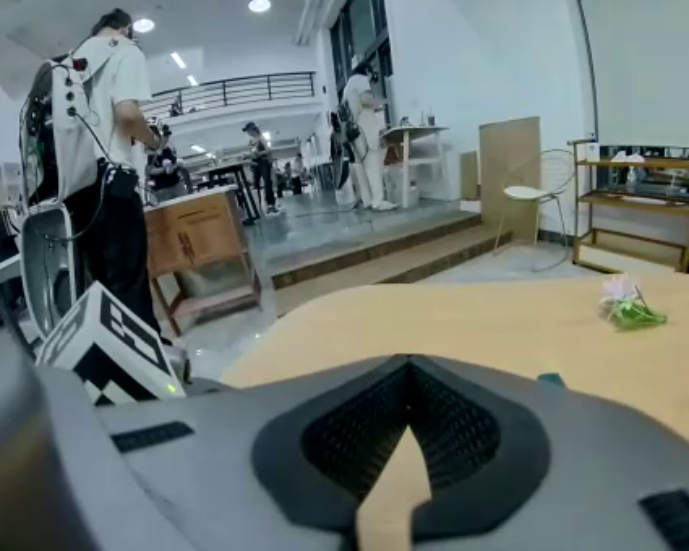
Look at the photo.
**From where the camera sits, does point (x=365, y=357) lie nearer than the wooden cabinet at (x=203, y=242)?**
yes

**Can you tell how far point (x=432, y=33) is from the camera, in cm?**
176.1 cm

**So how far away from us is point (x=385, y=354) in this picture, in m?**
0.383 m

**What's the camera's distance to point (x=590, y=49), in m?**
0.667 m

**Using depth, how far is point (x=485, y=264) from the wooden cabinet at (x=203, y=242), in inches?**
70.1 in

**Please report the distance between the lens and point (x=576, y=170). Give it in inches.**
35.4 in

